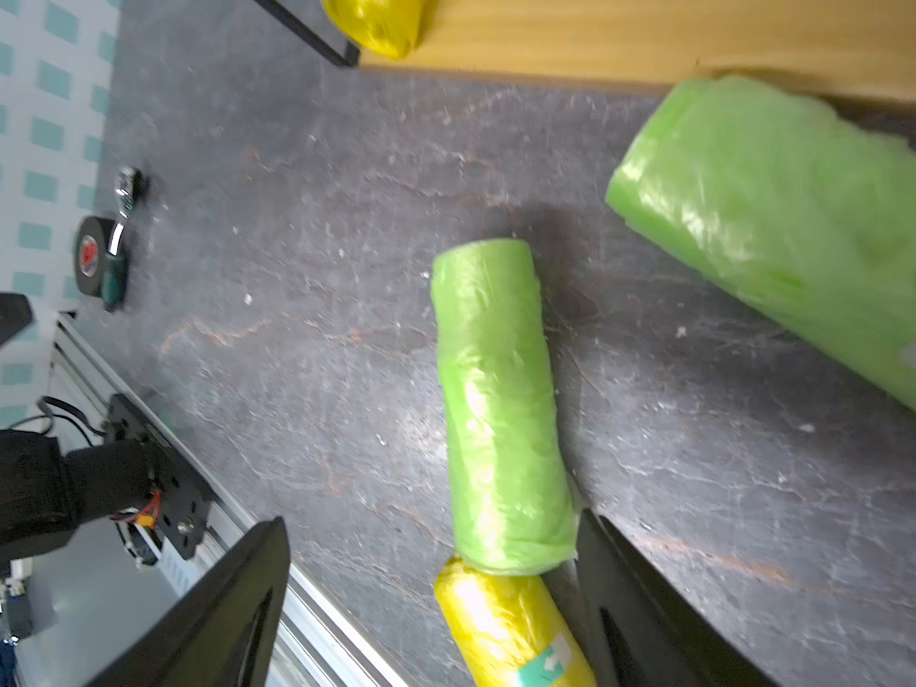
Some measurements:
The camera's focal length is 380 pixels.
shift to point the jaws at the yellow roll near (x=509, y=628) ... right by 1 inch, down by 4 inches
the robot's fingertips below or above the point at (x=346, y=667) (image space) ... above
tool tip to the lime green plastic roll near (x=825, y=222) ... 6 inches
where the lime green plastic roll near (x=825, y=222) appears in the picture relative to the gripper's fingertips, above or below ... above
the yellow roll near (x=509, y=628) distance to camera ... 6 inches
